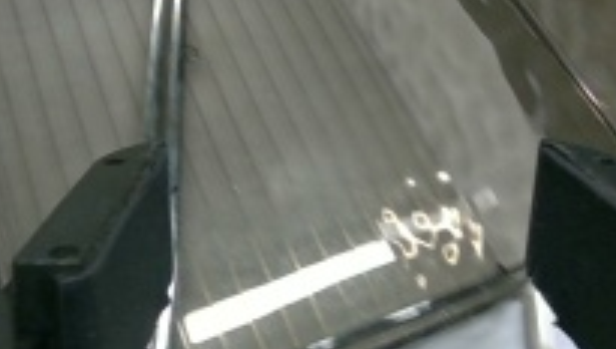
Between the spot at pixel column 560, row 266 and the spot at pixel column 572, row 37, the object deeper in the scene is the spot at pixel column 572, row 37.
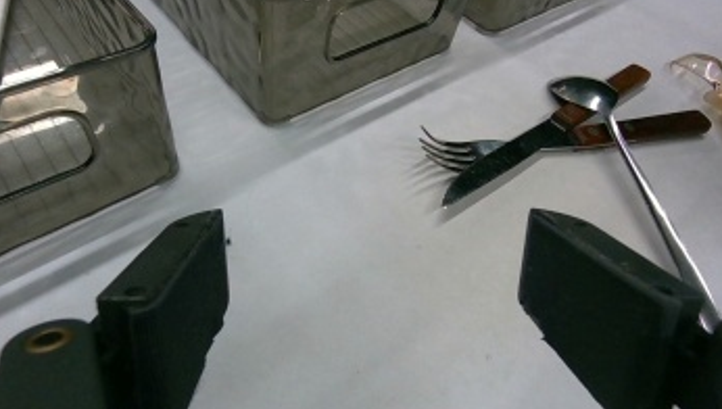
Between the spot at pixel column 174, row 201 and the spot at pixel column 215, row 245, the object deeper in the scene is the spot at pixel column 174, row 201.
